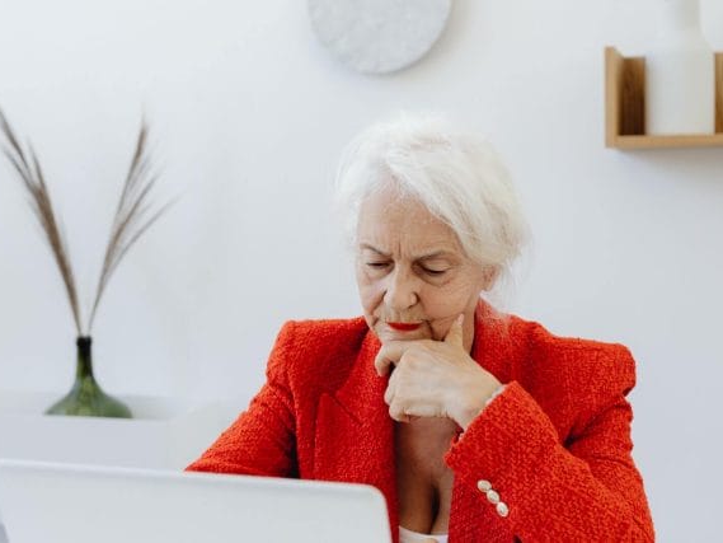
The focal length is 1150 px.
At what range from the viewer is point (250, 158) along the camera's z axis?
2.66 meters

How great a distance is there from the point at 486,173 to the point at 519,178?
1.14 m

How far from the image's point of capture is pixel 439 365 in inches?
52.2

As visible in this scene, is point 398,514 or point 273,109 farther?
point 273,109

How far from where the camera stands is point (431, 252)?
1332 mm

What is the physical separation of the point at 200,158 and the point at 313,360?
4.20 feet

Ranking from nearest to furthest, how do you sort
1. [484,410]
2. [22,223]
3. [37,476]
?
[37,476] < [484,410] < [22,223]

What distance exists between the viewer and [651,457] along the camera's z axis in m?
2.44

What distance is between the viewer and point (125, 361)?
9.21ft

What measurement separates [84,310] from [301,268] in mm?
578

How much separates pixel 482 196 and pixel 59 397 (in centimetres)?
181

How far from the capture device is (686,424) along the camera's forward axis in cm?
241

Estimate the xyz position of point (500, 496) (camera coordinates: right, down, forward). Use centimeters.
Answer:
(15, 24, 123)

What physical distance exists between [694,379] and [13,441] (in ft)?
4.95

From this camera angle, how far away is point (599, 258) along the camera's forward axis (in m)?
2.43

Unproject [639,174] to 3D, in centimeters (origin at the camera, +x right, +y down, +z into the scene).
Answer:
(58, -20, 239)

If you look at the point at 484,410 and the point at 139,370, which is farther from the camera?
the point at 139,370

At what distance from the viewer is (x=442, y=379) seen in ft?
4.28

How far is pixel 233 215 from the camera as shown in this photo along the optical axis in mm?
2684

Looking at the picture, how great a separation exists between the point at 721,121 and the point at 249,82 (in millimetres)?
1043

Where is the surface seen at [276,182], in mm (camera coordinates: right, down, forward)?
(-197, -205, 2652)

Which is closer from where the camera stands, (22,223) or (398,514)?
(398,514)

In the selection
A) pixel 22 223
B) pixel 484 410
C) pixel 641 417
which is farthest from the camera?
pixel 22 223
